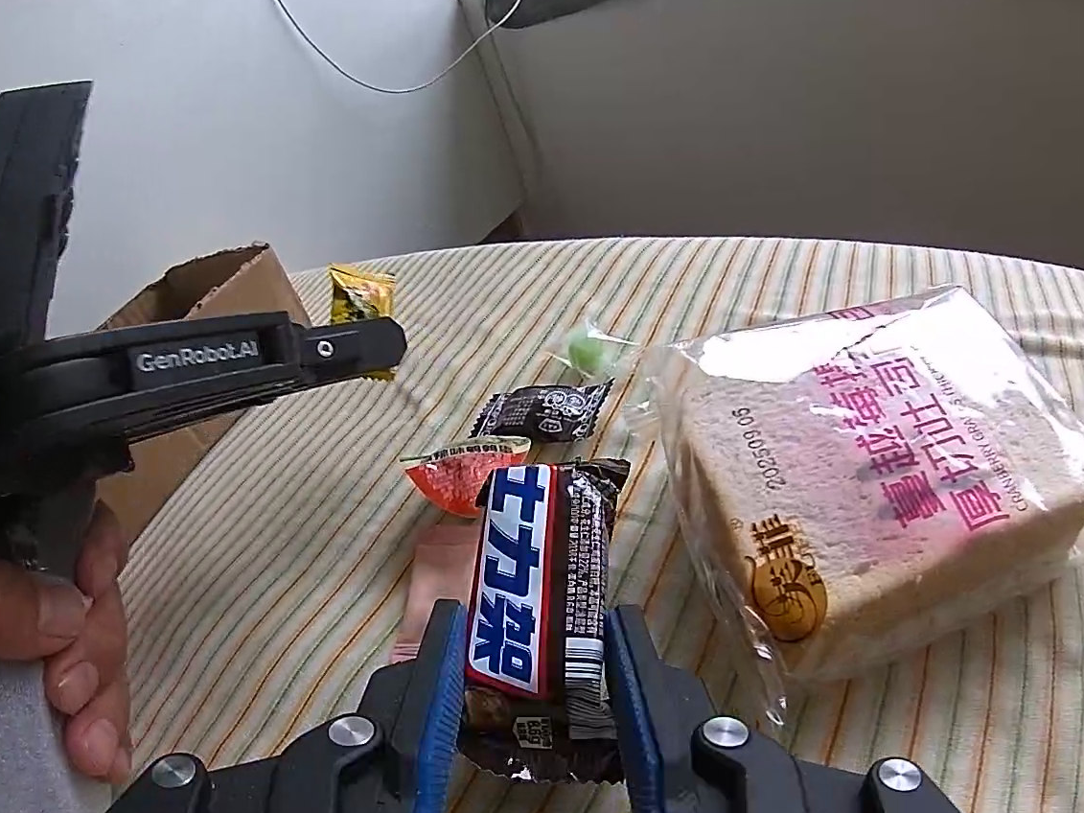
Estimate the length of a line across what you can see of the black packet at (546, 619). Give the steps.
Actual span ≈ 2.5 cm
Endpoints: (468, 617), (603, 621)
Span in the image = sqrt((603 - 468)^2 + (621 - 617)^2) = 135 px
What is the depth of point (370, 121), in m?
0.516
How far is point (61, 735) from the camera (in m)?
0.106
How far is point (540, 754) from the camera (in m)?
0.099
